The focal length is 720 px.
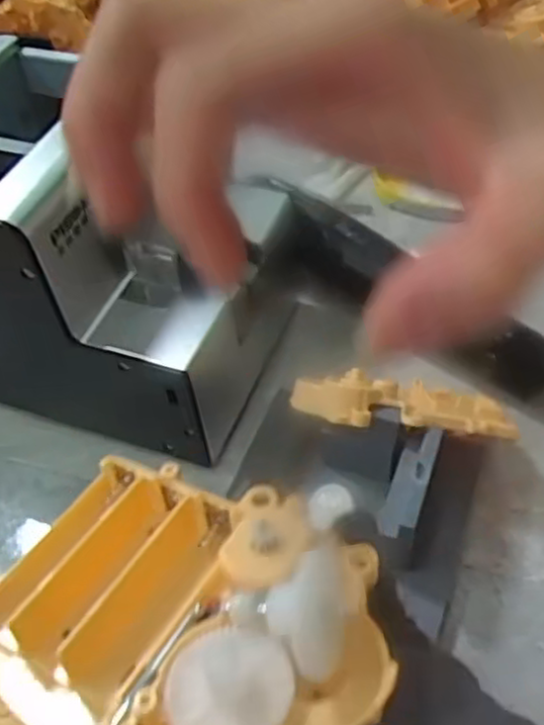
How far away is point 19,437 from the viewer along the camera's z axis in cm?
38.5

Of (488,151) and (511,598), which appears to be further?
(511,598)

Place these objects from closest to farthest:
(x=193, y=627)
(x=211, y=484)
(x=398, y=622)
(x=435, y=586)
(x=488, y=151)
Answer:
(x=488, y=151) → (x=193, y=627) → (x=398, y=622) → (x=435, y=586) → (x=211, y=484)

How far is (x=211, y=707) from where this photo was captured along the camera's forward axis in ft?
0.52

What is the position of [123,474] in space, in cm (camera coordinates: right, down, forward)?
(-4.4, 3.3, 21.5)

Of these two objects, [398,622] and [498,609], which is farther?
[498,609]

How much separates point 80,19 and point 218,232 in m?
0.45

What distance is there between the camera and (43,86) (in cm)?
37.1

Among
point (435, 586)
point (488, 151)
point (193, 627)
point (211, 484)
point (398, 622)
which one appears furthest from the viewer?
point (211, 484)

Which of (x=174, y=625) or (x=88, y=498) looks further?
(x=88, y=498)

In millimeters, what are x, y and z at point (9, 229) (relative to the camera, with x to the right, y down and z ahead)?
(-99, -50, 271)

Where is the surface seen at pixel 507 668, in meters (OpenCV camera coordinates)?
(0.095, 0.124, 0.293)

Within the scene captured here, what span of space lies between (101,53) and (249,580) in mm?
121

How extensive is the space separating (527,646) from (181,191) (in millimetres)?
250

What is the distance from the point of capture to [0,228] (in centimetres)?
27.1

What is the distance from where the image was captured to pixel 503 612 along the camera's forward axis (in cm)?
30.9

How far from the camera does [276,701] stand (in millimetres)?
158

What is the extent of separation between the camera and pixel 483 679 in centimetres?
29.1

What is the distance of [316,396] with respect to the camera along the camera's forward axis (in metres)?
0.32

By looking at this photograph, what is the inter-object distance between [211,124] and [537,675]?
258 mm

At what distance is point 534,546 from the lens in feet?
1.07

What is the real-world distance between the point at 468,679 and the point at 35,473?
0.26m

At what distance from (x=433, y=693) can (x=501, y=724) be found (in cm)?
1.7
